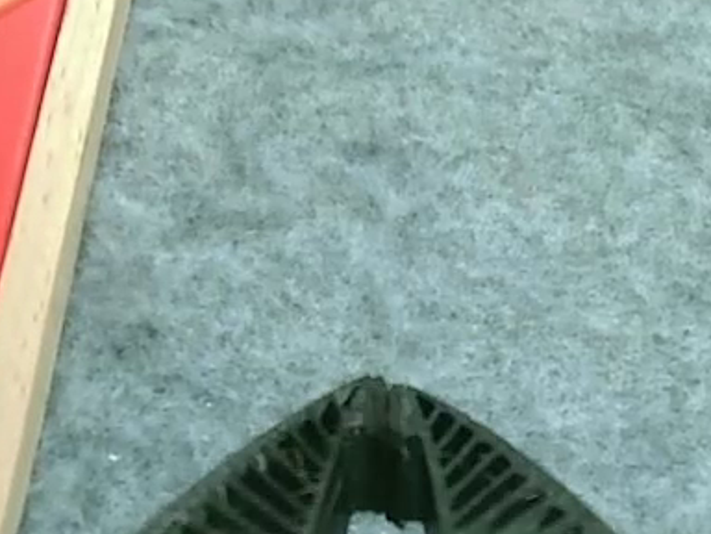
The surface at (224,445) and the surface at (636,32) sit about 12.9 cm from each other.
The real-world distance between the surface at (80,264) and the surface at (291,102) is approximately 5.4 cm.
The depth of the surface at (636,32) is 18.9 cm.
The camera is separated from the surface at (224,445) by 15.9 cm.
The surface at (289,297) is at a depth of 16.8 cm.
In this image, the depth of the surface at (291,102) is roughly 18.1 cm.
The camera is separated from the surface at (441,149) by 17.9 cm.
